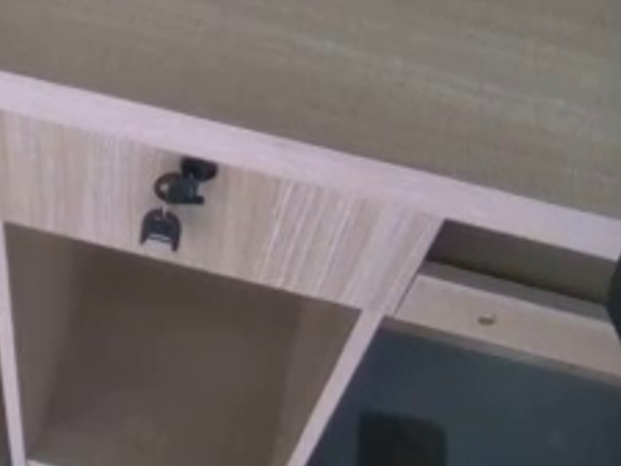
Operator: Depth to the surface at <158, 434>, please. Use inches. Answer in a sentence.
Robot: The camera is separated from the surface at <158, 434> by 39.2 inches.
Operator: how far away is the keyed drawer near <169, 199> from the surface at <75, 208>
Use inches. Answer in a sentence. Answer "missing" if you can't see it.
Robot: The actual distance between the surface at <75, 208> and the keyed drawer near <169, 199> is close to 3.0 inches.
